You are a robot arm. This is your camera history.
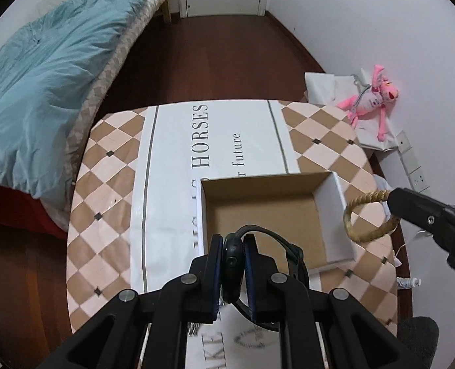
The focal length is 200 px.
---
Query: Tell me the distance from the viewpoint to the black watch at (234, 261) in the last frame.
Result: around 9.9 cm
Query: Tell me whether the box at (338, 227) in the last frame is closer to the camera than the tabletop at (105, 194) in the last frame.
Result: yep
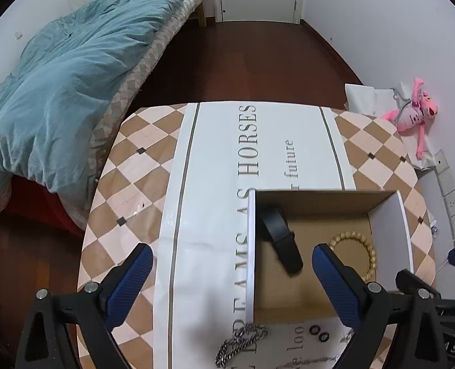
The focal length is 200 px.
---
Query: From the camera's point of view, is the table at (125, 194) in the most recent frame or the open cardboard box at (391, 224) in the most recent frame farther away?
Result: the table
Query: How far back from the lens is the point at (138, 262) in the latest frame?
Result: around 9.0 cm
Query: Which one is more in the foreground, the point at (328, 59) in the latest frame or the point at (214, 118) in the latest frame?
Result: the point at (214, 118) in the latest frame
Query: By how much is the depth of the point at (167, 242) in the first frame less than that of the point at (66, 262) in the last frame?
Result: 36.6 cm
